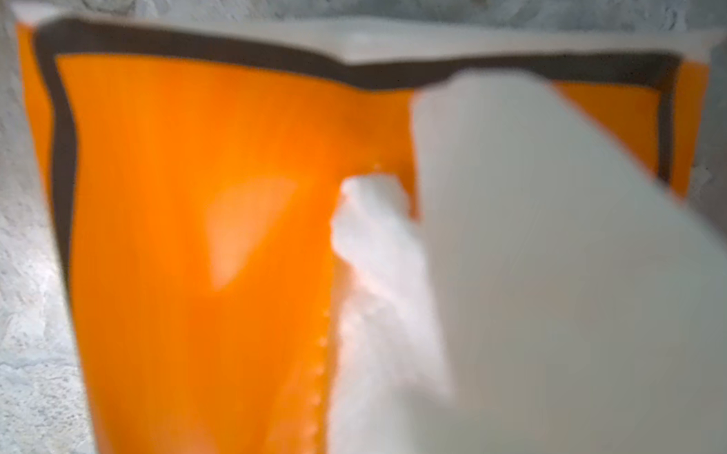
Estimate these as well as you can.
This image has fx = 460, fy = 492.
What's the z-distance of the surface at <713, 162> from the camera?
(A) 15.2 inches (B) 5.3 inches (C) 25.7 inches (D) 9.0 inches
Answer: (B)
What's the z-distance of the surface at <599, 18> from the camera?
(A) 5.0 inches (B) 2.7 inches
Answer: (A)
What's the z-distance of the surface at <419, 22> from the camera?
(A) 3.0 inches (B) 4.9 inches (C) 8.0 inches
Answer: (B)
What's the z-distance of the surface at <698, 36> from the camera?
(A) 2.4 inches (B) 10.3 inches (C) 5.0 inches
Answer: (C)
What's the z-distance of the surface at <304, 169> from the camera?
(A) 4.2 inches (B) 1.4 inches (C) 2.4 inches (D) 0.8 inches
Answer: (C)
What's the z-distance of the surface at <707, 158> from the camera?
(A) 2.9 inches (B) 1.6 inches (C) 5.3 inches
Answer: (C)
